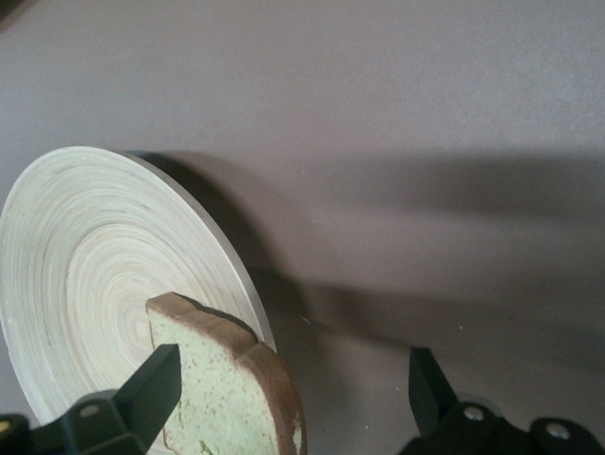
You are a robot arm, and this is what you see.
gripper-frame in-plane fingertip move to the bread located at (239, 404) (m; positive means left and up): +0.034, -0.047
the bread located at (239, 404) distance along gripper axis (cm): 4.0
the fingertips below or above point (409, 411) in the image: above
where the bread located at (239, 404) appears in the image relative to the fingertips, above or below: below
